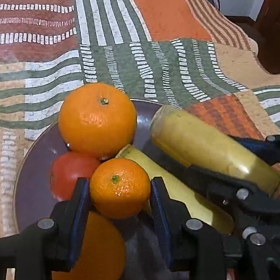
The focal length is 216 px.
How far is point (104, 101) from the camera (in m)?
0.165
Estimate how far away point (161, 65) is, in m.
0.266
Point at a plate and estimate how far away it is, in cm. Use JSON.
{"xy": [37, 183], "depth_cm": 16.8}
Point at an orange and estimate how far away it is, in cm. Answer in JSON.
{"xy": [120, 186], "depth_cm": 10.2}
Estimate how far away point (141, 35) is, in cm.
29.0
